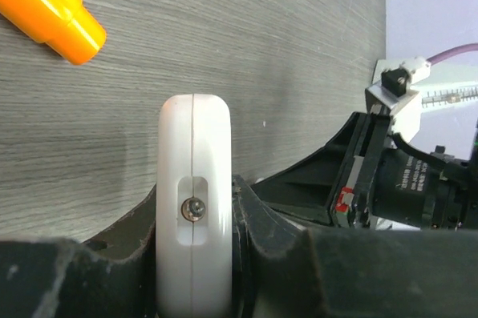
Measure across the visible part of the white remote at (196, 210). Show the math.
Actual size ≈ 1.8 cm
Endpoints: (155, 210), (232, 210)
Size in pixels = 232 − 155 = 77 px
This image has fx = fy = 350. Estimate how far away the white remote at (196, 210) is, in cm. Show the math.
Distance from the camera = focal length × actual size / size in pixels = 350 × 1.8 / 77 = 8.2 cm
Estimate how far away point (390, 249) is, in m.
0.034
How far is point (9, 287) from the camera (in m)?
0.031
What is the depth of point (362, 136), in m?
0.272
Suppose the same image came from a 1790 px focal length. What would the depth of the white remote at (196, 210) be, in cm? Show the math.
Distance from the camera = focal length × actual size / size in pixels = 1790 × 1.8 / 77 = 41.8 cm
